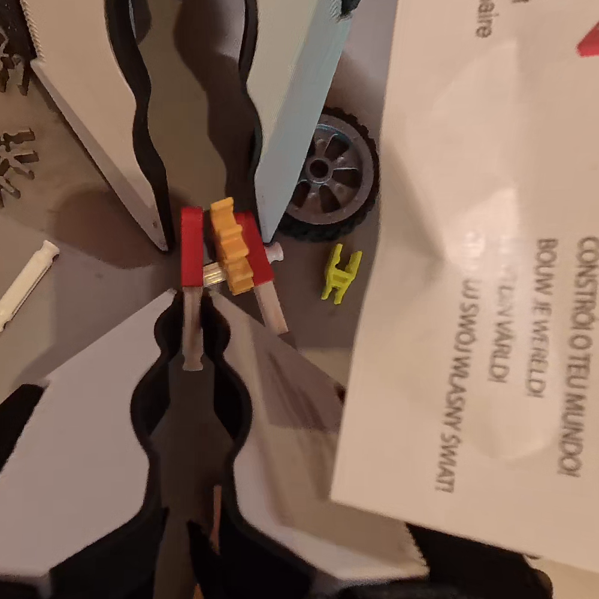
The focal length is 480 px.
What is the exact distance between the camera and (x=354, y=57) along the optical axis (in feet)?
0.598

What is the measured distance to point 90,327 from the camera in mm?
143

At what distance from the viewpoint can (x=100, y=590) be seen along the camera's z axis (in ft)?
0.198

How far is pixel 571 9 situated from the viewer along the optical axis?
0.053 metres

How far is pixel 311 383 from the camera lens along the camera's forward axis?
99 millimetres

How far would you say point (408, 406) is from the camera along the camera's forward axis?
0.159 ft

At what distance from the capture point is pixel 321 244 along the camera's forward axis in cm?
17.2

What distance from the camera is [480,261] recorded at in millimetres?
49
